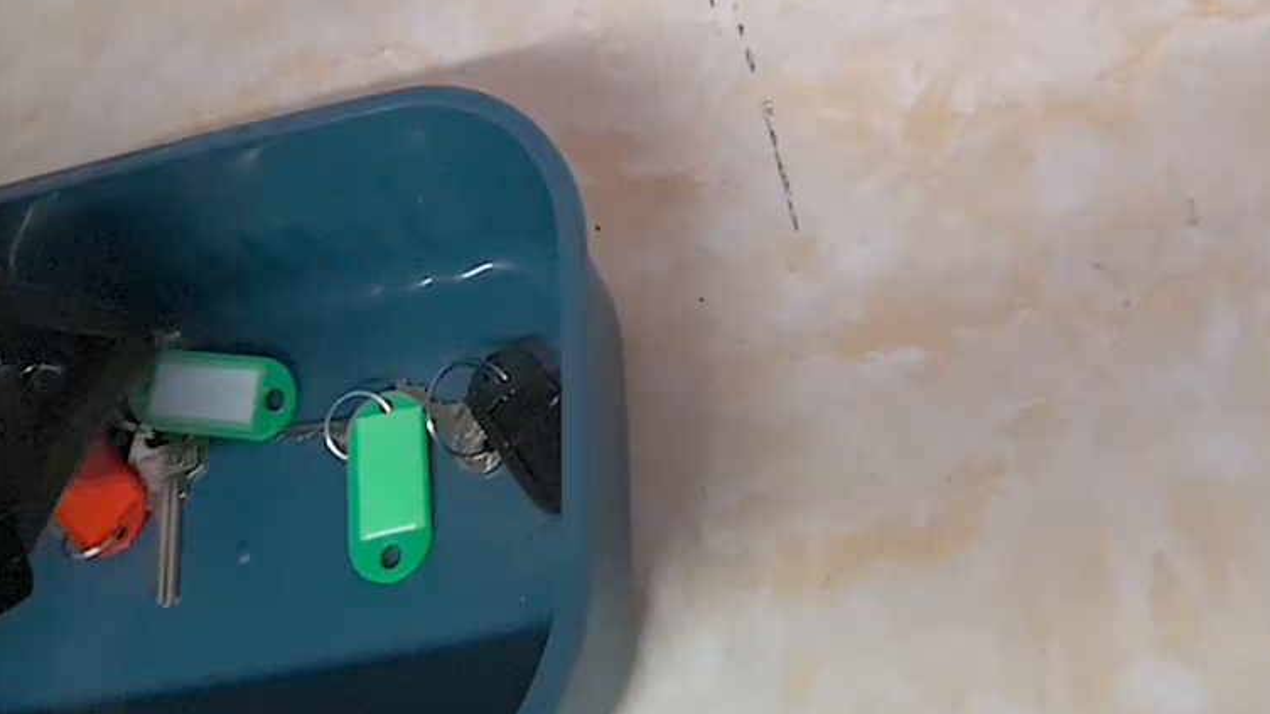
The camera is 274 mm above the tabletop.
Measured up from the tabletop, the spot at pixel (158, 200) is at 57 mm.
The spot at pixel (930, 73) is 0 mm above the tabletop.
